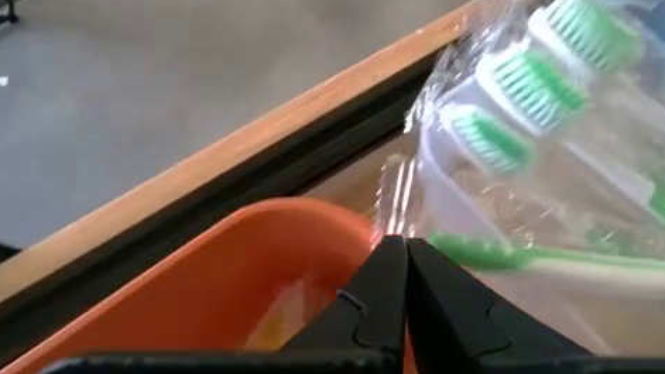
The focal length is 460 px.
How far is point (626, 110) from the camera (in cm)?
13.2
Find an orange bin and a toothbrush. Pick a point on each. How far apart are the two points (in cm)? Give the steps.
Orange bin: at (194, 306), depth ≈ 13.1 cm
Toothbrush: at (648, 280), depth ≈ 12.2 cm
Difference across the image ≈ 12.6 cm
Depth difference = 13.1 - 12.2 = 0.9 cm
Straight-line distance = sqrt(difference across the image^2 + depth difference^2) = sqrt(12.6^2 + 0.9^2) = 12.6 cm
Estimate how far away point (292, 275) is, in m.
0.140
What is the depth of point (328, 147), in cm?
20.1
